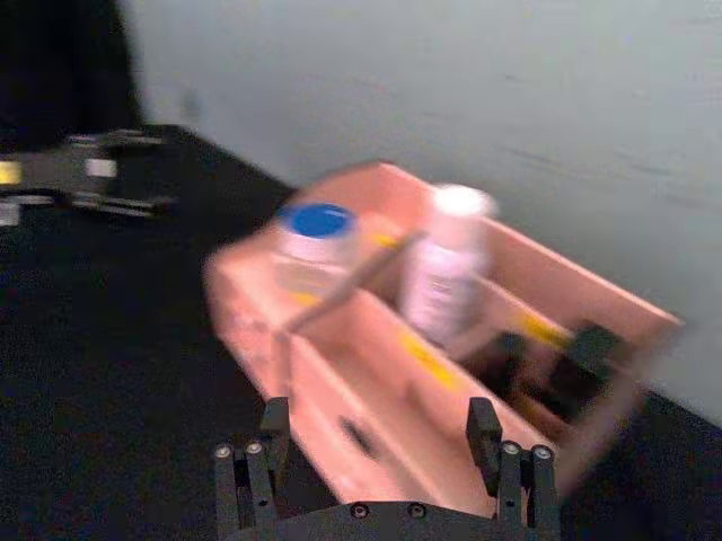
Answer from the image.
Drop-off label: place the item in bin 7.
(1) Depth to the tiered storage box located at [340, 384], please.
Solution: Estimated at 268 mm.
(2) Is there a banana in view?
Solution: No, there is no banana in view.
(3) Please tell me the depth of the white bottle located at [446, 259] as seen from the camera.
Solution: The depth is 259 mm.
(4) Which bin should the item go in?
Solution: Bin 7
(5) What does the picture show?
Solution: A blurry view past two dark gripper fingers of a pink compartmented box holding containers and dark items, on a black surface by a pale wall.
